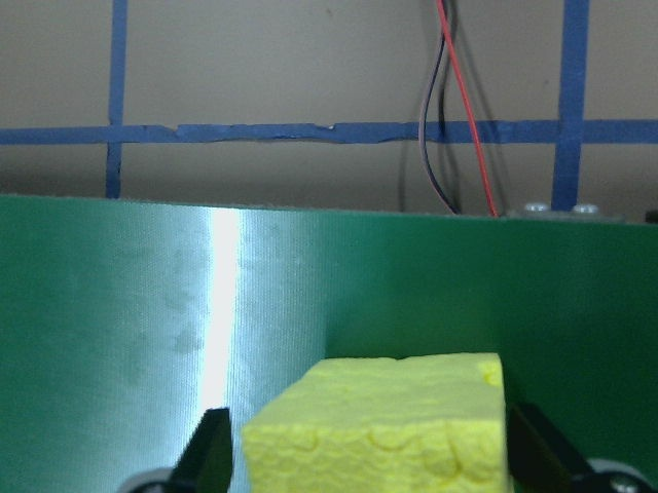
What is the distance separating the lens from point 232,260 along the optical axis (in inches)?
6.77

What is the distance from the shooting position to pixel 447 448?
108 mm

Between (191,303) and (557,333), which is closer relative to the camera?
(557,333)

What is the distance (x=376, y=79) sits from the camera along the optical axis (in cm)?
22.7

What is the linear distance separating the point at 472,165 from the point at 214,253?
4.86 inches

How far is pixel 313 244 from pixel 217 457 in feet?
0.237

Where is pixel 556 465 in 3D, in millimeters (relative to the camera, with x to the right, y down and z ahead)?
(54, 53, 114)

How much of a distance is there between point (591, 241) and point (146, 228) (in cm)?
15.2

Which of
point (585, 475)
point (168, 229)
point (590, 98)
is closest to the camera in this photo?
point (585, 475)

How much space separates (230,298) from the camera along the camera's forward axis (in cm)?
17.4

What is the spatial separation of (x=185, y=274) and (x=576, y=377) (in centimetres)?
13.8

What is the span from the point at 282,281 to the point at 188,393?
58 mm

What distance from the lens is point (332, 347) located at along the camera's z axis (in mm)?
166

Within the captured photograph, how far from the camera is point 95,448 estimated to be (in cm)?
18.9

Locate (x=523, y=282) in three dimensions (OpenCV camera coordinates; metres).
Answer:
(0.060, 0.012, 0.150)

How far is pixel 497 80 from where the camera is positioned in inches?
8.46

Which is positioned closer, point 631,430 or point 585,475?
point 585,475

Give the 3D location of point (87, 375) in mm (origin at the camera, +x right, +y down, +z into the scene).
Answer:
(-98, 52, 189)

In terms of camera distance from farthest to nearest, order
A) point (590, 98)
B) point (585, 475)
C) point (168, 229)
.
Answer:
point (590, 98)
point (168, 229)
point (585, 475)

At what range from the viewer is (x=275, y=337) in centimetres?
17.1

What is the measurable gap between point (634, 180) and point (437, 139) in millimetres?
87

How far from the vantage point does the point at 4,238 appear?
18.5 cm

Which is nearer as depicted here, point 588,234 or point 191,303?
point 588,234
